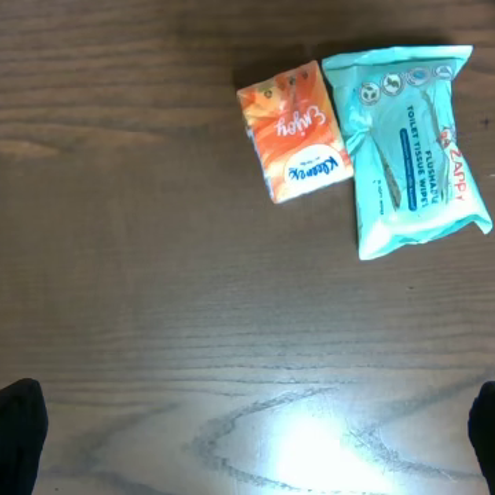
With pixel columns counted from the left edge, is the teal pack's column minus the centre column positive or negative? Positive
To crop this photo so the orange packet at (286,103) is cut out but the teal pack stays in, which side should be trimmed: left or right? Left
